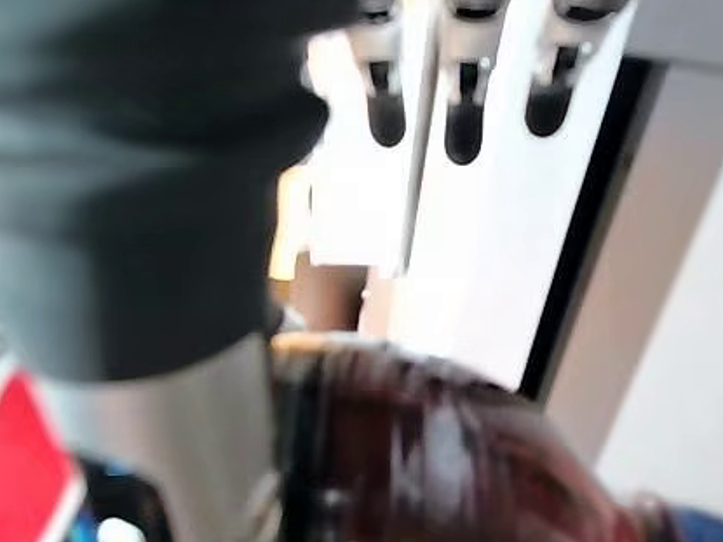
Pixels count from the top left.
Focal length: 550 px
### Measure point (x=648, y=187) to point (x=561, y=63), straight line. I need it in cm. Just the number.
15.5

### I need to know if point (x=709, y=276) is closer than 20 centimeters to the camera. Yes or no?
no

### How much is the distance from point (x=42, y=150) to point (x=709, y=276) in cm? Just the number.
32.0

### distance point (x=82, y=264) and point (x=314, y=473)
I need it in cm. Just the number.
7.1

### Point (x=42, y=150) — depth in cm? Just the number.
5.4

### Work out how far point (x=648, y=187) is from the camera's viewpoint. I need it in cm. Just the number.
26.8

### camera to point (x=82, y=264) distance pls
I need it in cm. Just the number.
6.2

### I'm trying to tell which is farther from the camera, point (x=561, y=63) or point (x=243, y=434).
point (x=561, y=63)

